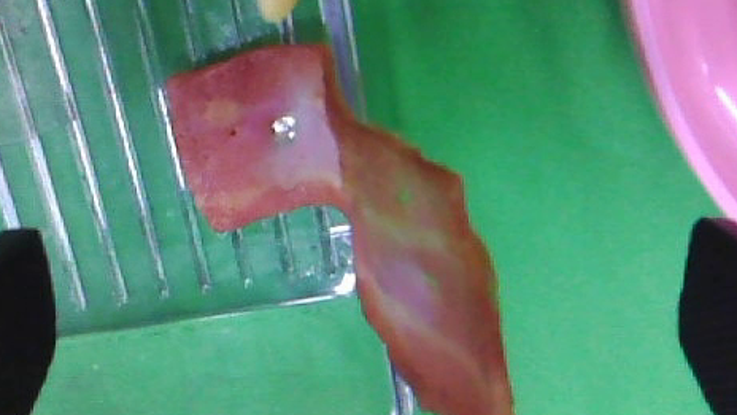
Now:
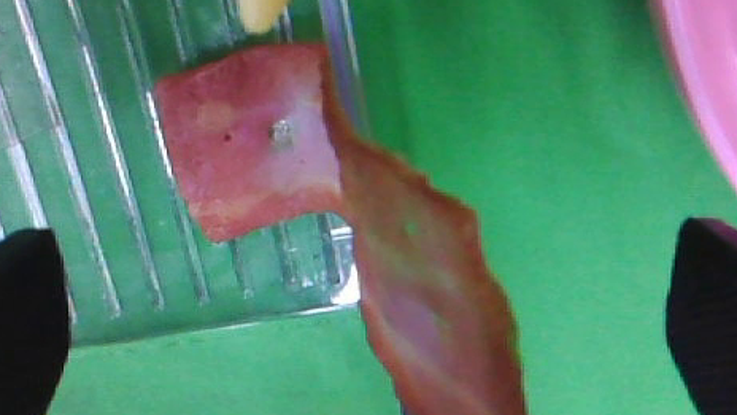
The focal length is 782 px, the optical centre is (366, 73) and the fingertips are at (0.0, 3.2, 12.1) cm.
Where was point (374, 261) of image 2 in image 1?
[370, 234]
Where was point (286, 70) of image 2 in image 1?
[289, 69]
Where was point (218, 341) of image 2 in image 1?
[219, 327]
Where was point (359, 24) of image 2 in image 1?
[359, 26]
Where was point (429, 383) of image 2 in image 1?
[419, 341]
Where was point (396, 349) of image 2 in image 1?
[389, 313]
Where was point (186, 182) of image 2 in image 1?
[193, 174]
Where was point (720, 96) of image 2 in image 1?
[688, 98]
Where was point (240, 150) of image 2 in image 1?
[245, 144]
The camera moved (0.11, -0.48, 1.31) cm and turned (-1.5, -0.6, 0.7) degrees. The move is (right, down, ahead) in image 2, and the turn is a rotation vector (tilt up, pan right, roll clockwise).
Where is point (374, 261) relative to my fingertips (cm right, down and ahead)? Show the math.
Match in image 1: (370, 234)
Lens distortion: small
Without the rotation = (370, 234) rotated by (1.5, 0.6, -0.7) degrees = (380, 213)
Shift in y = 213 − 261 = -48 px
Pixels from centre = 213 − 73 = 140 px
Depth = (focal length × move down − pixels from centre × move ahead) ÷ shift = (782 × (-0.48) − 140 × 1.31) ÷ (-48) = (-375.36 − 183.4) ÷ (-48) = -558.76 ÷ (-48) = 11.6 cm
Right of the camera = (x − centre x) × depth ÷ focal length = (374 − 366) × 11.6 ÷ 782 = 0.1 cm
Down from the camera = (y − centre y) × depth ÷ focal length = (261 − 73) × 11.6 ÷ 782 = 2.8 cm
From the fingertips = (right, down, depth) − fingertips = (0.1, 2.8, 11.6) − (0.0, 3.2, 12.1) = (0.1, -0.4, -0.5) cm
Would the fingertips close on that exact spot? yes
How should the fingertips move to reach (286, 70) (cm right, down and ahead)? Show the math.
Match in image 1: (289, 69)
Lens distortion: small
Without the rotation = (289, 69) rotated by (1.5, 0.6, -0.7) degrees = (297, 49)
Shift in y = 49 − 70 = -21 px
Pixels from centre = 49 − 73 = -24 px
Depth = (focal length × move down − pixels from centre × move ahead) ÷ shift = (782 × (-0.48) − (-24) × 1.31) ÷ (-21) = (-375.36 − (-31.44)) ÷ (-21) = -343.92 ÷ (-21) = 16.4 cm
Right of the camera = (x − centre x) × depth ÷ focal length = (286 − 366) × 16.4 ÷ 782 = -1.7 cm
Down from the camera = (y − centre y) × depth ÷ focal length = (70 − 73) × 16.4 ÷ 782 = -0.1 cm
From the fingertips = (right, down, depth) − fingertips = (-1.7, -0.1, 16.4) − (0.0, 3.2, 12.1) = (-1.7, -3.3, 4.3) cm
Would the fingertips close on that exact spot? no
